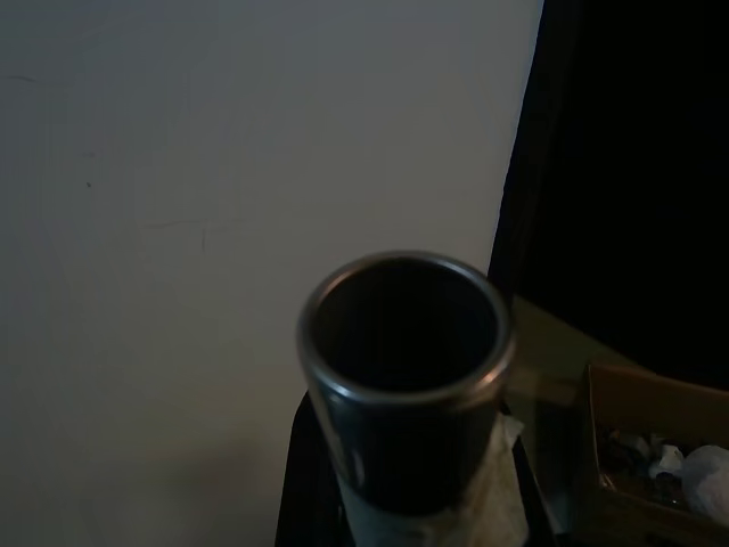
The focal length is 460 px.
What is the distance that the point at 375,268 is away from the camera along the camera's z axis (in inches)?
2.86

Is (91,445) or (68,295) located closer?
(68,295)

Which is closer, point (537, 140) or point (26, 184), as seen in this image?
point (26, 184)

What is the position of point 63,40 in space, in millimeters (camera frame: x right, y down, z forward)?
(-174, -135, 255)

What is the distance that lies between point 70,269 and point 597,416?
929 millimetres

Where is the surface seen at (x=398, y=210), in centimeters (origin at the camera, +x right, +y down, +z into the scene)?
(2.5, -5.5, 37.5)

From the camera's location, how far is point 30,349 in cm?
35.6

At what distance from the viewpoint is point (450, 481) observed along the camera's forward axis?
7.0 centimetres

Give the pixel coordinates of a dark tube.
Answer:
(404, 343)

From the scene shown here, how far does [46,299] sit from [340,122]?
0.256 m

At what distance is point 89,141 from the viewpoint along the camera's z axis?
0.287 m

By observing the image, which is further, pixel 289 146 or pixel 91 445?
pixel 91 445

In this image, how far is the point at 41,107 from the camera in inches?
10.63

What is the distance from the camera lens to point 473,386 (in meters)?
0.061

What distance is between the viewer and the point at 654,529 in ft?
2.318

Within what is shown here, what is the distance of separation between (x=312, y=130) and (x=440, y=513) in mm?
290

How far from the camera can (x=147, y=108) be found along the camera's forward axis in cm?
28.6

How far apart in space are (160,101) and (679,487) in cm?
96.5
